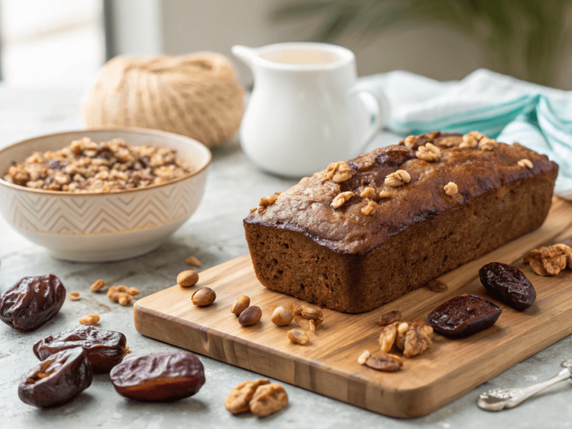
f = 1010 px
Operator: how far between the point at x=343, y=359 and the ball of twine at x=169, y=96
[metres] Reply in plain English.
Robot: Around 0.347 m, point to point.
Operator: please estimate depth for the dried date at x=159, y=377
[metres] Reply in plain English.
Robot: It's about 0.474 m away.
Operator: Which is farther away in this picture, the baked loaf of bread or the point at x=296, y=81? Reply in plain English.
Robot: The farther one is the point at x=296, y=81.
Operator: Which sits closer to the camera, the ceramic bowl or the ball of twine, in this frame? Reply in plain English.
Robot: I'd say the ceramic bowl.
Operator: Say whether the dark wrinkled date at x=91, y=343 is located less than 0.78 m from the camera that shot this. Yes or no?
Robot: yes
